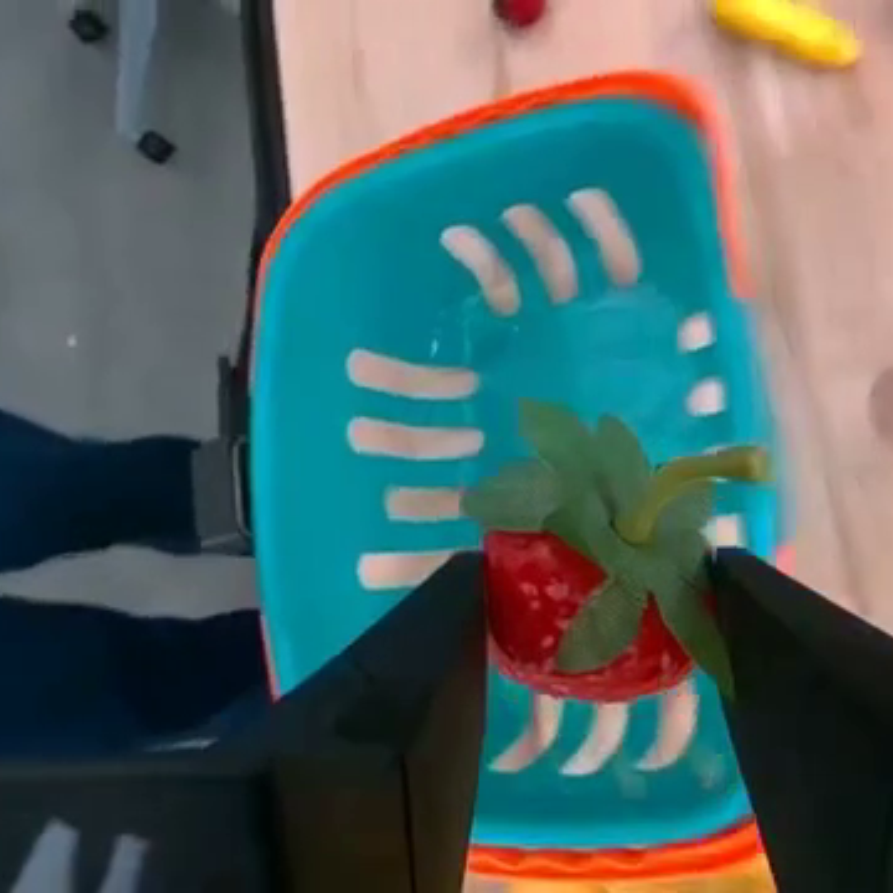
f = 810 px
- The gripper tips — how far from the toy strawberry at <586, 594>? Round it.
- roughly 1 cm
